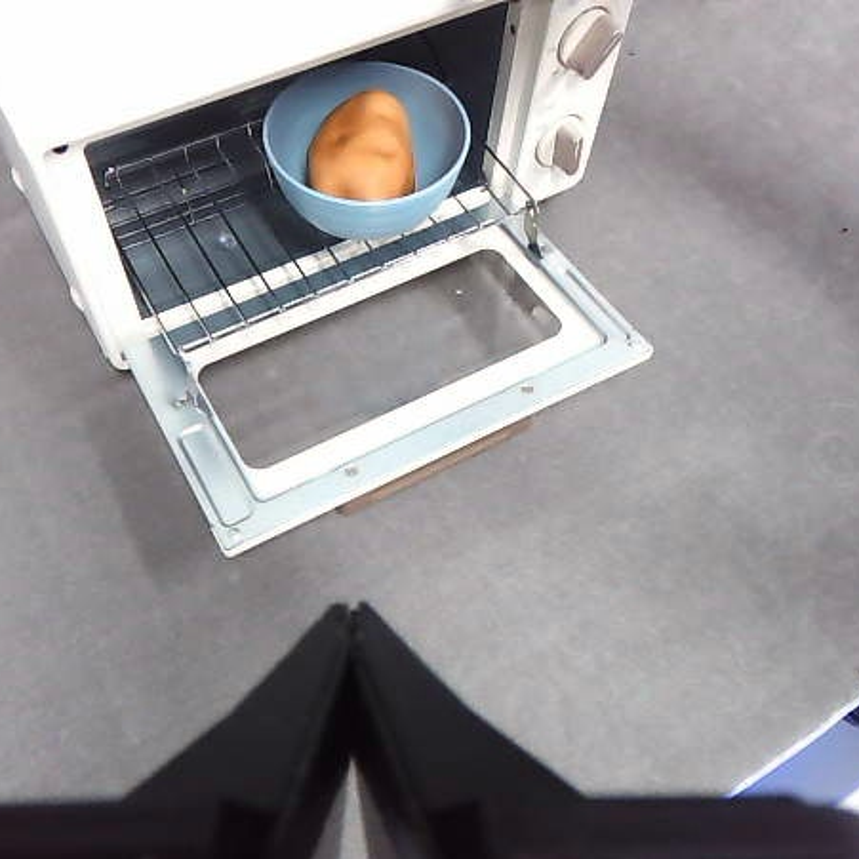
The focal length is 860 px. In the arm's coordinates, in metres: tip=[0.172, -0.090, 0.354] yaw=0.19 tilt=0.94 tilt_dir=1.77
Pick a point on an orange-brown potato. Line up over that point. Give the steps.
Orange-brown potato: at (362, 160)
Spot straight below the gripper: below the image
Offset right in the image ≈ 0.004 m
Offset up in the image ≈ 0.389 m
Image right, in the arm's axes = (cos(yaw), sin(yaw)) = (cos(0.19), sin(0.19)) = (0.982, 0.189)
Image up, in the arm's axes = (-sin(yaw), cos(yaw)) = (-0.189, 0.982)
Move = offset right × image right + offset up × image up = 0.004 × (0.982, 0.189) + 0.389 × (-0.189, 0.982) = (-0.070, 0.383) m
Target = tip + move = (0.172, -0.090) + (-0.070, 0.383) = (0.102, 0.293) m
Distance to move = √((-0.070)² + 0.383²) = 0.389 m
Lined up to begin with (within 0.02 m)? 0.389 ≥ 0.02, so no
